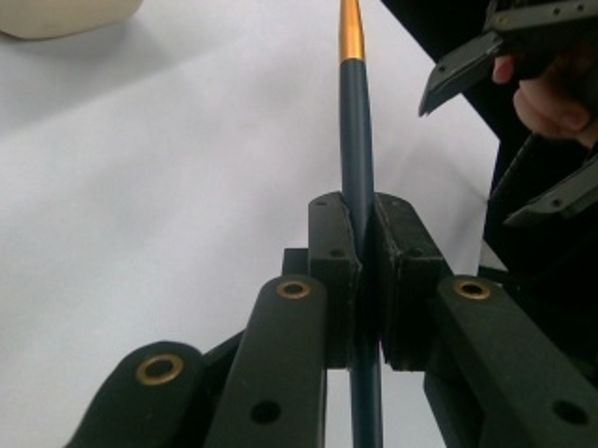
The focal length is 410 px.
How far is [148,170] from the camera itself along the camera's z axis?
183mm

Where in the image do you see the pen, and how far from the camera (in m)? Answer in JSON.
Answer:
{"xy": [354, 120], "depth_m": 0.093}

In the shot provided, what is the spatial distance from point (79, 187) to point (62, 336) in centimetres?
5.8

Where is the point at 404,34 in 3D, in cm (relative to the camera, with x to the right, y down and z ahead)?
(11.6, -20.8, 43.8)

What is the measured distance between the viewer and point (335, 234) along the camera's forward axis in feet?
0.27

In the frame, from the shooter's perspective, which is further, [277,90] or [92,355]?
[277,90]

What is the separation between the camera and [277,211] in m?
0.22

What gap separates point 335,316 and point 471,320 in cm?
2.5

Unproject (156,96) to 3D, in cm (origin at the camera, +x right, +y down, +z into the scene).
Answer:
(-7.1, -6.4, 20.4)

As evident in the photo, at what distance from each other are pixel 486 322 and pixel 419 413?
182 mm

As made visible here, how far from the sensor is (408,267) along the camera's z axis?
7.3 centimetres

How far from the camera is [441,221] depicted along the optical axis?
0.32 m

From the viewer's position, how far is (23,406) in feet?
0.41

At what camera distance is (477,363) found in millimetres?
55

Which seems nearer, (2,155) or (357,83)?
(357,83)

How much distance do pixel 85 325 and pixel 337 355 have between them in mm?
103

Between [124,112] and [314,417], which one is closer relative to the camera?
[314,417]

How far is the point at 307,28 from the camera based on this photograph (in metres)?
0.32
